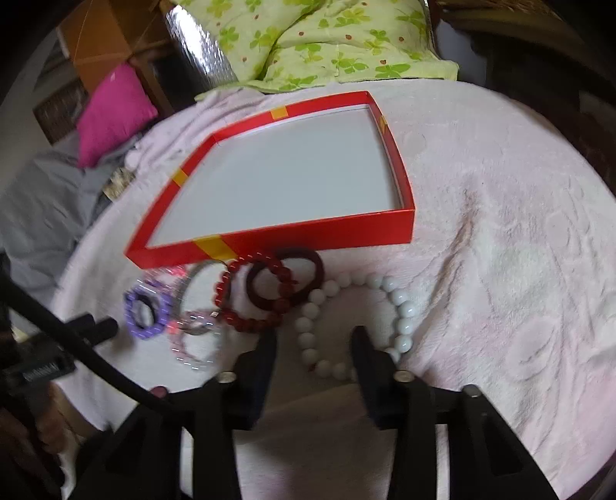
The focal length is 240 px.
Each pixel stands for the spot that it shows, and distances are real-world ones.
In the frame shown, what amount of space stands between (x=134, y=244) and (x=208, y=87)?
0.992m

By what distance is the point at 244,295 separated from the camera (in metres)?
0.157

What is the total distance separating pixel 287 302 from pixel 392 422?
88 mm

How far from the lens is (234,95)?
18.29 inches

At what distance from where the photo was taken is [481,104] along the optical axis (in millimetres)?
259

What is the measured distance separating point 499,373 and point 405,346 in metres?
0.059

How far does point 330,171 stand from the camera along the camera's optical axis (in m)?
0.202

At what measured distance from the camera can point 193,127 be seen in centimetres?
45.0

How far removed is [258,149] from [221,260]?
7.02 inches

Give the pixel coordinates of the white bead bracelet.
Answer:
(400, 304)

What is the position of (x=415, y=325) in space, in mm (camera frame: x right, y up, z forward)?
(55, -29, 116)

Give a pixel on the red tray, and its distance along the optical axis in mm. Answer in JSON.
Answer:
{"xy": [270, 238], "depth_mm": 151}

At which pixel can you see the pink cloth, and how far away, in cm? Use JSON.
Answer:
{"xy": [501, 231], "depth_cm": 13.2}

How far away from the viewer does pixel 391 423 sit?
0.065 m

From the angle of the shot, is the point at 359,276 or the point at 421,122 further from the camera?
the point at 421,122

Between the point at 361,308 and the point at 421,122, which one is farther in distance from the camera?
the point at 421,122

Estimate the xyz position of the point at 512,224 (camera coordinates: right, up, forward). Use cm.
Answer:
(15.5, 3.7, 13.3)

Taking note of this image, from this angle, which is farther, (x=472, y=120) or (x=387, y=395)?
(x=472, y=120)

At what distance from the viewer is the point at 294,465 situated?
9.3 centimetres

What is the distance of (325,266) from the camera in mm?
152
